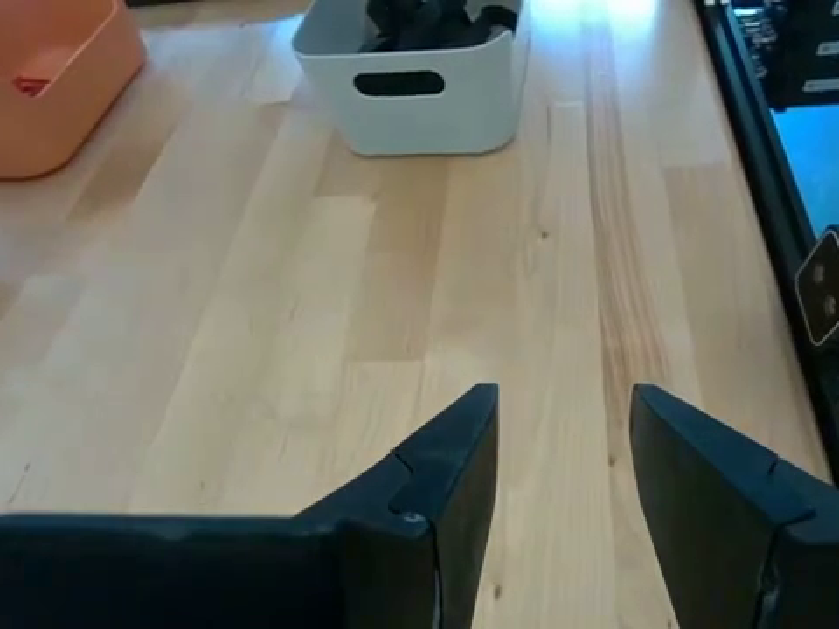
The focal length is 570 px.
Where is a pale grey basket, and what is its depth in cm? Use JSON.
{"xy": [462, 119], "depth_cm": 36.3}
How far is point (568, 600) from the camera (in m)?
0.233
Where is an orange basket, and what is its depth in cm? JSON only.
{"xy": [42, 58], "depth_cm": 52.6}
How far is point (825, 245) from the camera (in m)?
0.260
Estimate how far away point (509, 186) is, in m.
0.371
